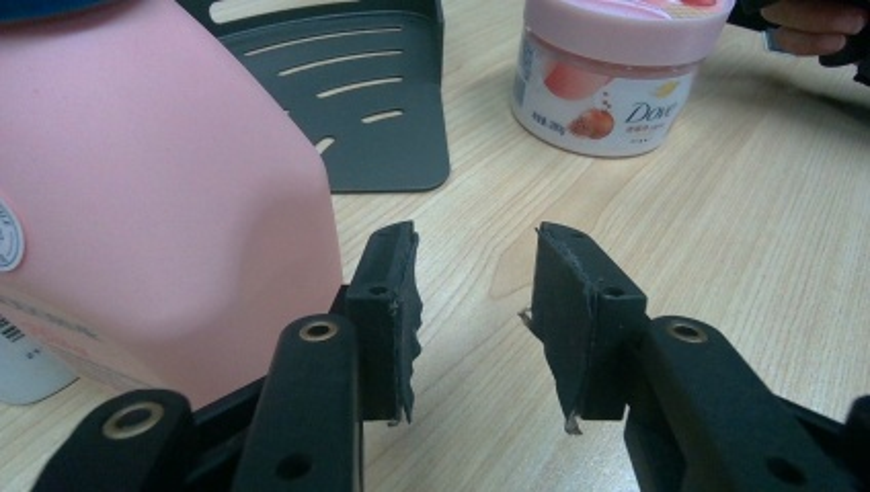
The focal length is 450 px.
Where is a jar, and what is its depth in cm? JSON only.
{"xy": [614, 54], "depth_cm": 20.4}
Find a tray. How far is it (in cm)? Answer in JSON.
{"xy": [343, 58], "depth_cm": 30.5}
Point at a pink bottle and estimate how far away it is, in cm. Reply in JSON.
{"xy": [171, 240], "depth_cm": 8.3}
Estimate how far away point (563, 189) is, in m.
0.219
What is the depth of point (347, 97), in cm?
26.9
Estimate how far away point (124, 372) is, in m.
0.105
